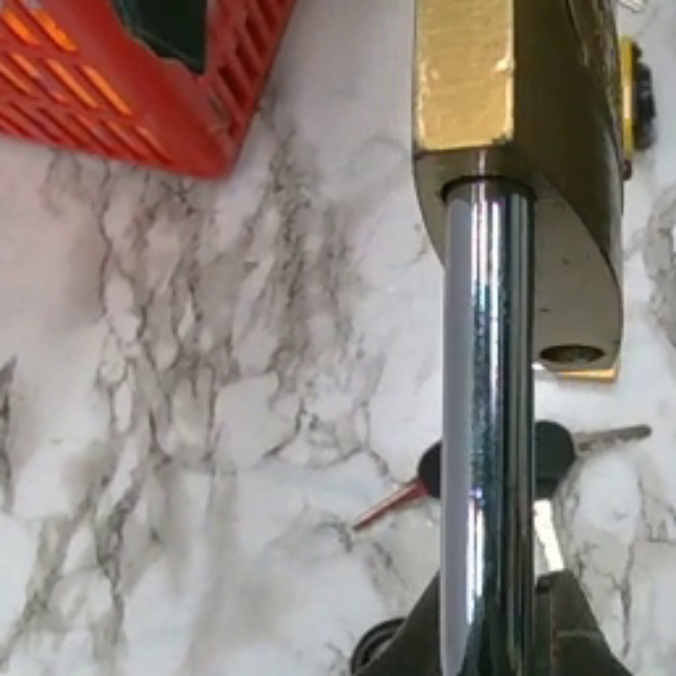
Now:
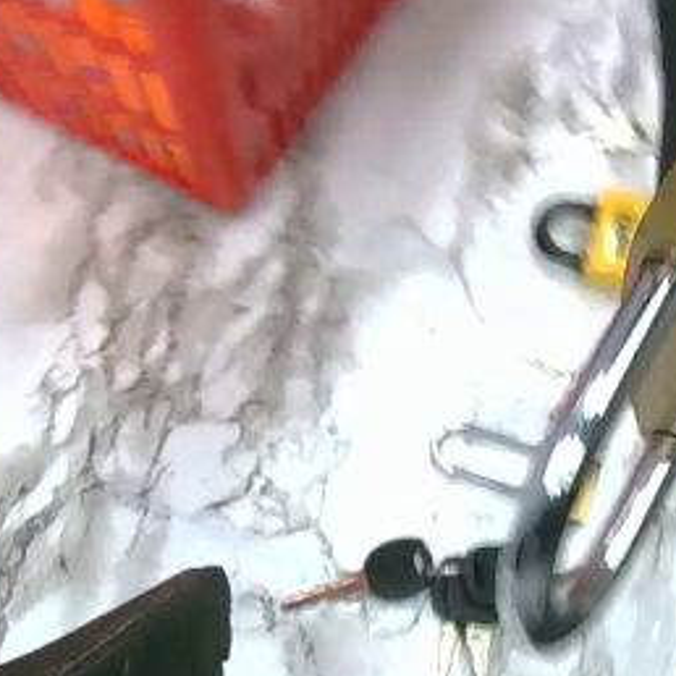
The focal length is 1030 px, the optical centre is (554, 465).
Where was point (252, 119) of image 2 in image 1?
[207, 81]
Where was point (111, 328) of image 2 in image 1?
[142, 315]
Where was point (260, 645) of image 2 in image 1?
[344, 567]
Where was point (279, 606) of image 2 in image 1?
[351, 528]
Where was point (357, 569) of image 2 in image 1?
[413, 477]
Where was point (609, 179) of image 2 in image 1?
hidden
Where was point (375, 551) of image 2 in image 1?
[425, 456]
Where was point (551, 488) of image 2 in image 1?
moved
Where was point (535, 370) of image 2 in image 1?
hidden
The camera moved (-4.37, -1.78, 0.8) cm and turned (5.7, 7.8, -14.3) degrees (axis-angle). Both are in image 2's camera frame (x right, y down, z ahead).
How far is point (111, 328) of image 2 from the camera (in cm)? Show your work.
Match in image 1: (142, 315)
Lens distortion: small
Without the rotation = (142, 315) rotated by (-5.7, -7.8, 14.3) degrees = (19, 292)
Disparity in x = 19 - 111 = -92 px
Pixels from centre = 19 - 554 = -535 px
Depth = (focal length * move right - pixels from centre * move ahead) / disparity = (1030 * (-4.37) - (-535) * 0.8) / (-92) = (-4501.1 - (-428)) / (-92) = -4073.1 / (-92) = 44.3 cm
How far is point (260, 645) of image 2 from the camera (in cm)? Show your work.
Match in image 1: (344, 567)
Lens distortion: small
Without the rotation = (344, 567) rotated by (-5.7, -7.8, 14.3) degrees = (157, 601)
Disparity in x = 157 - 260 = -103 px
Pixels from centre = 157 - 554 = -397 px
Depth = (focal length * move right - pixels from centre * move ahead) / disparity = (1030 * (-4.37) - (-397) * 0.8) / (-103) = (-4501.1 - (-317.6)) / (-103) = -4183.5 / (-103) = 40.6 cm
